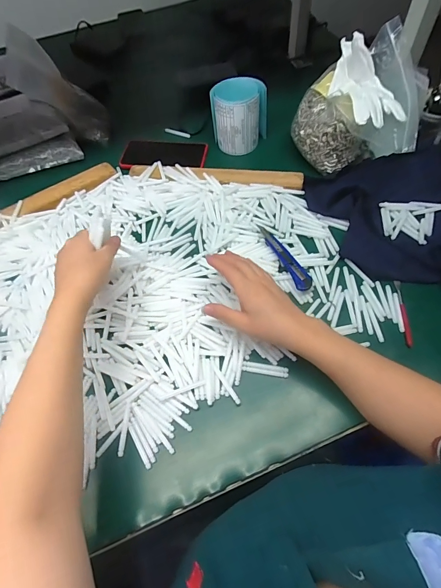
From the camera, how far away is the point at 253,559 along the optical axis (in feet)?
0.75

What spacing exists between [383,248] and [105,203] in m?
0.47

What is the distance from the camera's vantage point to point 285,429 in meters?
0.40

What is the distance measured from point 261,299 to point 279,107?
49.4 cm

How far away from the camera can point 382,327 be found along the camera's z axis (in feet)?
1.48

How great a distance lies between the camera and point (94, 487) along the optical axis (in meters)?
0.38

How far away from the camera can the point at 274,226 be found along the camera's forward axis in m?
0.55

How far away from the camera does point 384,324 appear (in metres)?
0.45

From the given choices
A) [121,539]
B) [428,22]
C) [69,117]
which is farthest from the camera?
[69,117]

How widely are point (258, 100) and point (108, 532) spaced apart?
66.1cm

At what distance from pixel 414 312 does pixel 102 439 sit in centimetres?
43.2

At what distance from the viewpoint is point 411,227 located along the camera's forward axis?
1.731ft

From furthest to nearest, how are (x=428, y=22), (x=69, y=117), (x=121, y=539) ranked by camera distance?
(x=69, y=117) → (x=428, y=22) → (x=121, y=539)

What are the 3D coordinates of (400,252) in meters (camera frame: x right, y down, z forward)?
(0.270, -0.063, 0.503)

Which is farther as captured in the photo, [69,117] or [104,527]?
[69,117]

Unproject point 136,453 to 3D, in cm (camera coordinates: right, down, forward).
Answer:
(-9.8, 18.6, 39.1)

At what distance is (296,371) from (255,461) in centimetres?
11.9

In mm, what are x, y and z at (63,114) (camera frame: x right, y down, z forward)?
(-290, -332, 622)

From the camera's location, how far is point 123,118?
80.2cm

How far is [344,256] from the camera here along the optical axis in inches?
20.13

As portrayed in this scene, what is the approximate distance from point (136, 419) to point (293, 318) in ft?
0.74

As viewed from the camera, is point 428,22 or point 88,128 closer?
point 428,22

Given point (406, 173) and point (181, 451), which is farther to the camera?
point (406, 173)
